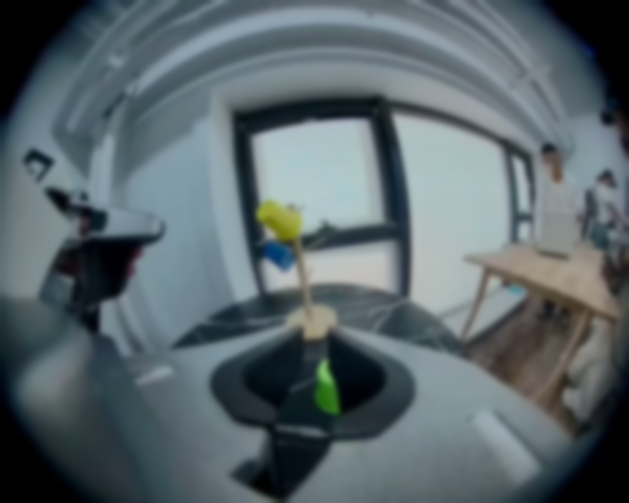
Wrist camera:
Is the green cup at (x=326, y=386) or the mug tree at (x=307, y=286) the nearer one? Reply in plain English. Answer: In this photo, of the green cup at (x=326, y=386) and the mug tree at (x=307, y=286), the one closer to the camera is the green cup.
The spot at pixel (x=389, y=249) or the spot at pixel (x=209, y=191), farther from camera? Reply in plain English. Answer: Out of the spot at pixel (x=389, y=249) and the spot at pixel (x=209, y=191), the one further from the camera is the spot at pixel (x=389, y=249).
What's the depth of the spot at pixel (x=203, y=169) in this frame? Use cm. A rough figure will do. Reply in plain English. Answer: The spot at pixel (x=203, y=169) has a depth from the camera of 49 cm.
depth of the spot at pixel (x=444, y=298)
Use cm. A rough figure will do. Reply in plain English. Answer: The photo places the spot at pixel (x=444, y=298) at a depth of 102 cm.
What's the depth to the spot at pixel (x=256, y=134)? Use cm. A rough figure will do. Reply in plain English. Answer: In camera coordinates, the spot at pixel (x=256, y=134) has a depth of 72 cm.
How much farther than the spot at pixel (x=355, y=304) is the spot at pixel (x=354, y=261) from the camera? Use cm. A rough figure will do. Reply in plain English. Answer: Measured from the camera, the spot at pixel (x=354, y=261) sits behind the spot at pixel (x=355, y=304) by 47 cm.
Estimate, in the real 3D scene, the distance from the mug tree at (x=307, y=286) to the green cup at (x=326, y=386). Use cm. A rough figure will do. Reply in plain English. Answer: As the crow flies, the mug tree at (x=307, y=286) to the green cup at (x=326, y=386) is 25 cm.
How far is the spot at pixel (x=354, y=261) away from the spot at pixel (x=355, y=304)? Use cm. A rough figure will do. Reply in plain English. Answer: The vector from the spot at pixel (x=354, y=261) to the spot at pixel (x=355, y=304) has a length of 49 cm.
